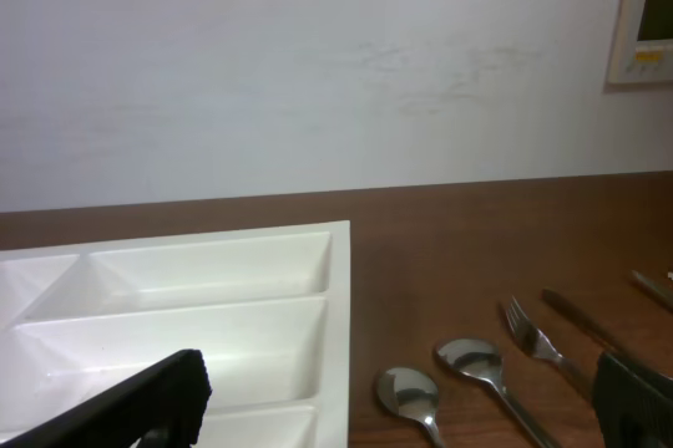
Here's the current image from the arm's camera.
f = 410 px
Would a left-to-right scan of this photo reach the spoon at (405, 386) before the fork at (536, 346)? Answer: Yes
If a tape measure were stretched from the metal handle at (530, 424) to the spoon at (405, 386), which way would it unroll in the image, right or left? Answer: Left
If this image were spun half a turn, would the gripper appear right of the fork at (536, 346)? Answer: Yes
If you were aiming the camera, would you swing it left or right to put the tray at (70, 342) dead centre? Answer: Left
